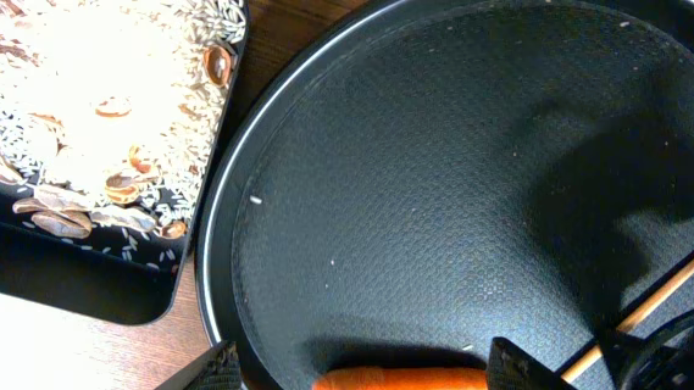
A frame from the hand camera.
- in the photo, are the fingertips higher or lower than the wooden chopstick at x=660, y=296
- The fingertips are lower in the photo.
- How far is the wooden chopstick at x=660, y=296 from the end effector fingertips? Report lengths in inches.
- It measures 10.7 in.
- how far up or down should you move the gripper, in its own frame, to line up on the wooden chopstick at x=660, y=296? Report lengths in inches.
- It's 3.8 in down.
